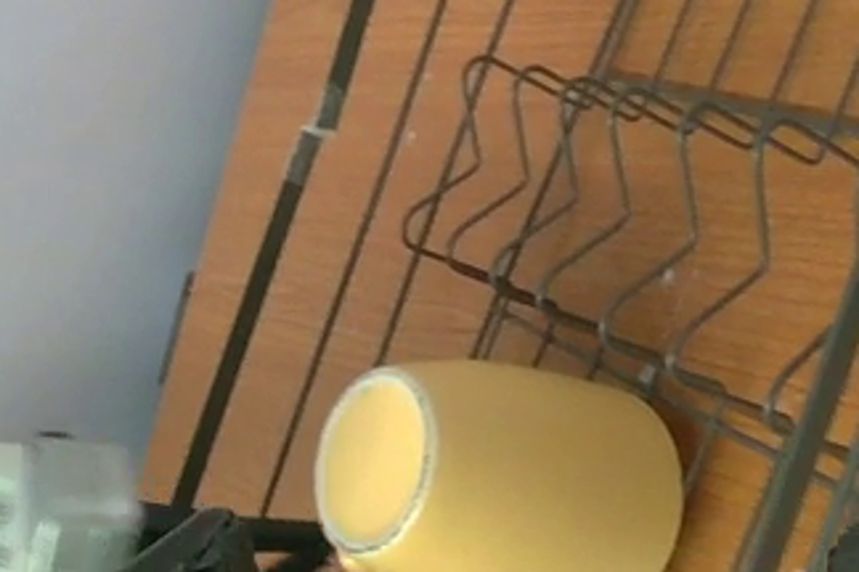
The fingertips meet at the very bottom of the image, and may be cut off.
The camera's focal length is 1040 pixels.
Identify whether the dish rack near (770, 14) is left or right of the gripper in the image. right
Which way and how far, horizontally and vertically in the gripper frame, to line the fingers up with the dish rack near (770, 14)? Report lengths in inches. 3.4 to the right; 1.9 down
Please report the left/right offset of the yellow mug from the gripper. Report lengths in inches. 0.6 to the left
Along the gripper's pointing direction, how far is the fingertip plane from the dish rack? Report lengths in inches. 12.5
